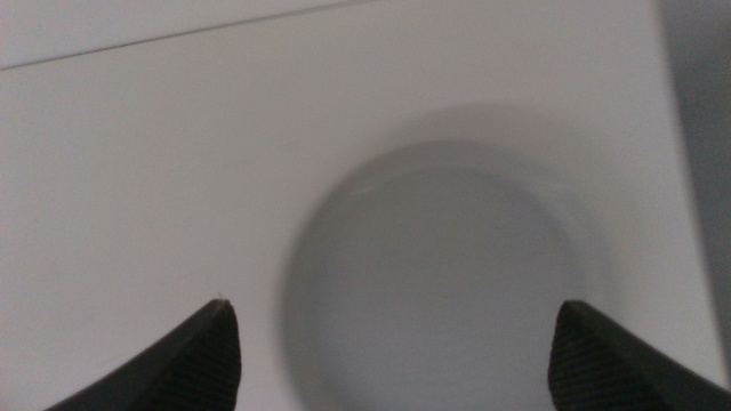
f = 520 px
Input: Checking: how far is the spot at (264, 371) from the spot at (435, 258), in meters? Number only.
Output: 0.120
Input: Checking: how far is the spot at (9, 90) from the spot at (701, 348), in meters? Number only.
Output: 0.438
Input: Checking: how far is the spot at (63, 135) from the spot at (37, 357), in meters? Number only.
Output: 0.137
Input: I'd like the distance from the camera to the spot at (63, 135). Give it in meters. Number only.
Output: 0.324
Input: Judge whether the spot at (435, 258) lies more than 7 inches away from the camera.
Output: Yes
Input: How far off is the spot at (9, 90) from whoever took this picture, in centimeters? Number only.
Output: 32.7
